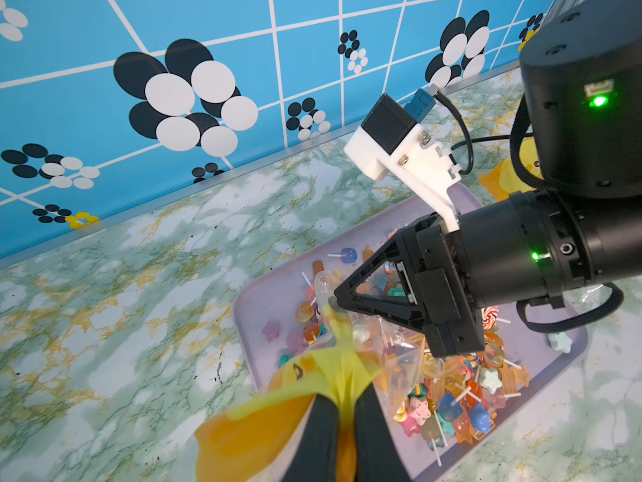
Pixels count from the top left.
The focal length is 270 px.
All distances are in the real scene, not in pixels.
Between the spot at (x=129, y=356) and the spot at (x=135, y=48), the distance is 33.7 centimetres.
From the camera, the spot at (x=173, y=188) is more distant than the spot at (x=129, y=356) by 12.4 centimetres.
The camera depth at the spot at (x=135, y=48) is 31.2 centimetres.
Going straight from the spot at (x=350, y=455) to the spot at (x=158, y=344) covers 36.3 centimetres.
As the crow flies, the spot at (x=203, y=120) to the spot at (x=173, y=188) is 12.9 centimetres.
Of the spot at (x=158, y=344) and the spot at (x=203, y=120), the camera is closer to the spot at (x=158, y=344).
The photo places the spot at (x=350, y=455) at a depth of 6.3 centimetres.
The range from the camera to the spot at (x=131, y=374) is 34.2 centimetres.
